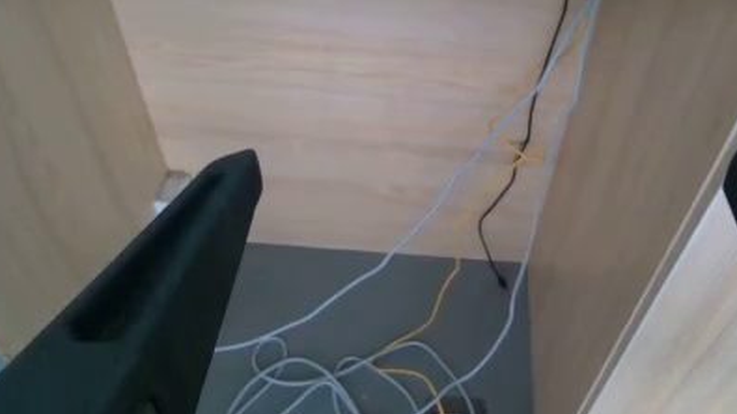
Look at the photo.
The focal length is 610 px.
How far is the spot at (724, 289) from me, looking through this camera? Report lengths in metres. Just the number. 0.602
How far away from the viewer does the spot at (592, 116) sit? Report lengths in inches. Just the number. 35.3
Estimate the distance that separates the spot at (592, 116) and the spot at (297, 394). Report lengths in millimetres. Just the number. 731
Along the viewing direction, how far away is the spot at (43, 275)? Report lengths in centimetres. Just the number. 96.5
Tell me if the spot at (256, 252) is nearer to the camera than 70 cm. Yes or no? no
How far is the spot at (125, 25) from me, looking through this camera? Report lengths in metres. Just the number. 1.070
